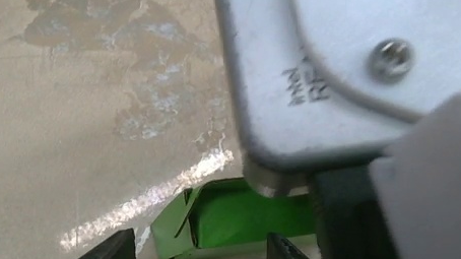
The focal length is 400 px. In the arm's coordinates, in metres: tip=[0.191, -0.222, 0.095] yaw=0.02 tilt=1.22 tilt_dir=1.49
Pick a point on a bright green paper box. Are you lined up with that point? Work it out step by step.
Bright green paper box: at (218, 218)
Where the gripper would land if lowered vertically: (199, 241)
Offset right in the image: about 0.008 m
Offset up in the image: about 0.010 m
Image right, in the arm's axes = (cos(yaw), sin(yaw)) = (cos(0.02), sin(0.02)) = (1.000, 0.020)
Image up, in the arm's axes = (-sin(yaw), cos(yaw)) = (-0.020, 1.000)
Move = offset right * image right + offset up * image up = 0.008 * (1.000, 0.020) + 0.010 * (-0.020, 1.000) = (0.008, 0.010) m
Target = tip + move = (0.191, -0.222) + (0.008, 0.010) = (0.199, -0.212) m
Length of the move = sqrt(0.008^2 + 0.010^2) = 0.013 m
Lined up (within 0.02 m)? 0.013 < 0.02, so yes
